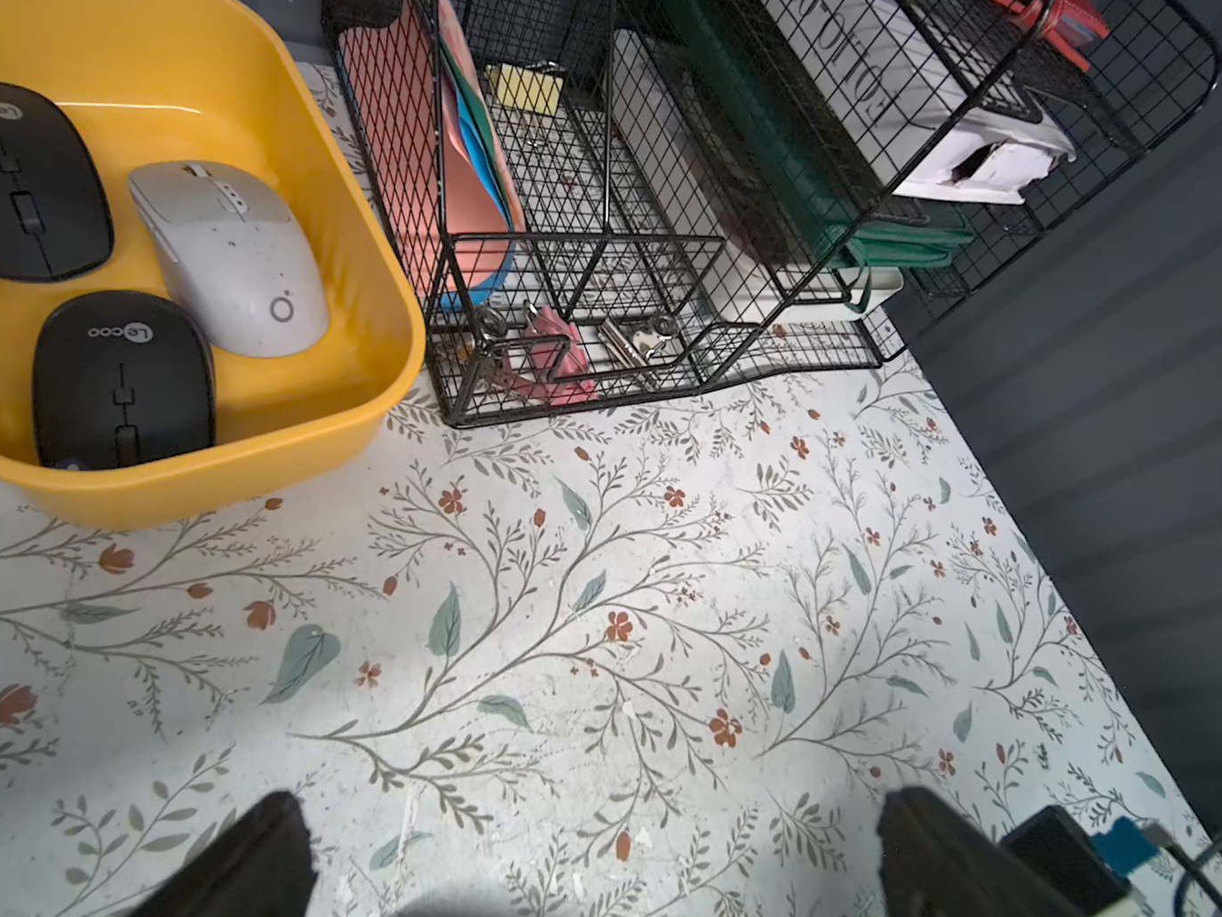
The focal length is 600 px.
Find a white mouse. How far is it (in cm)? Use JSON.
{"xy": [238, 260], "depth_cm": 26.4}
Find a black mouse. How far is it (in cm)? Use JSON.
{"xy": [7, 171], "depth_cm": 24.5}
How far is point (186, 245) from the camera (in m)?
0.26
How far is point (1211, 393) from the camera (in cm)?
44.4
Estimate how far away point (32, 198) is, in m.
0.25
